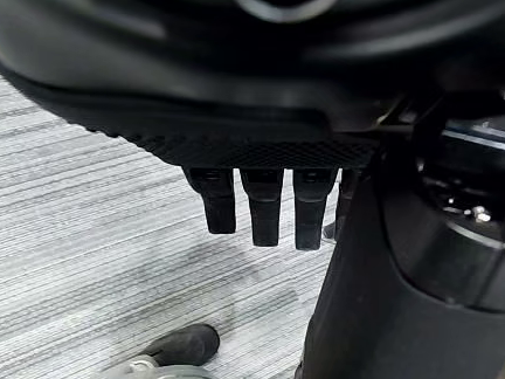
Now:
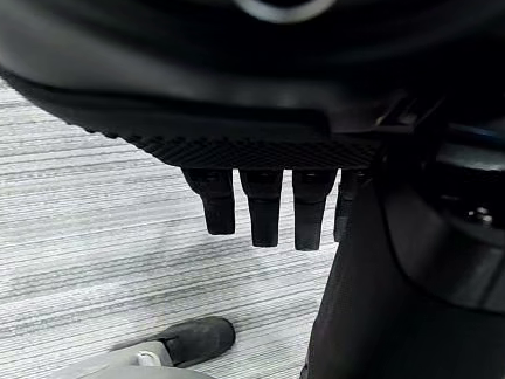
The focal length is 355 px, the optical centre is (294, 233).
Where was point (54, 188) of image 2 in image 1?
[8, 226]
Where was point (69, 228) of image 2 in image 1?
[32, 263]
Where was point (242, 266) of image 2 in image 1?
[215, 269]
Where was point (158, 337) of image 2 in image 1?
[143, 353]
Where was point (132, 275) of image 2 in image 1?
[105, 298]
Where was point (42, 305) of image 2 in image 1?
[18, 345]
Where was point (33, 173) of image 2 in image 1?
out of view
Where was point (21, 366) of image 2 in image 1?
out of view
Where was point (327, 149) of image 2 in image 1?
on the gripper
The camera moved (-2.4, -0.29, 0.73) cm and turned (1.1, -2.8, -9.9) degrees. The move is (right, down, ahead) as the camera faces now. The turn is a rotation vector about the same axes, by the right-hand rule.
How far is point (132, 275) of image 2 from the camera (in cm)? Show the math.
In image 1: (105, 298)
Lens distortion: small
With the camera's turn undone = (105, 298) rotated by (-1.1, 2.8, 9.9) degrees = (118, 272)
Shift in x = 118 - 132 = -14 px
Pixels from centre = 118 - 294 = -176 px
Depth = (focal length · move right - pixels from centre · move ahead) / shift = (355 · (-2.4) - (-176) · 0.73) / (-14) = (-852 - (-128.48)) / (-14) = -723.52 / (-14) = 51.7 cm
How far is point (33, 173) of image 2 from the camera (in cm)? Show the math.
In image 1: out of view, so can't triangulate
Estimated depth ≈ 50.0 cm
